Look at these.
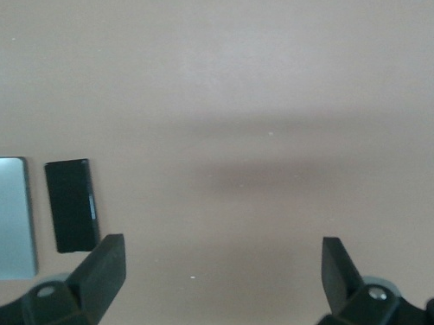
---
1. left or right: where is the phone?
left
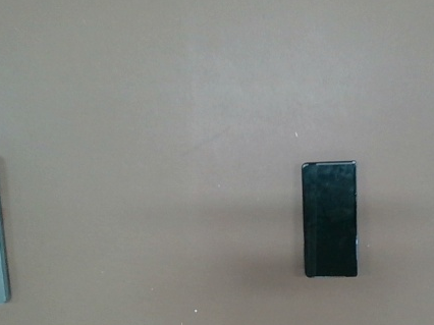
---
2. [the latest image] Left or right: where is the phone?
right
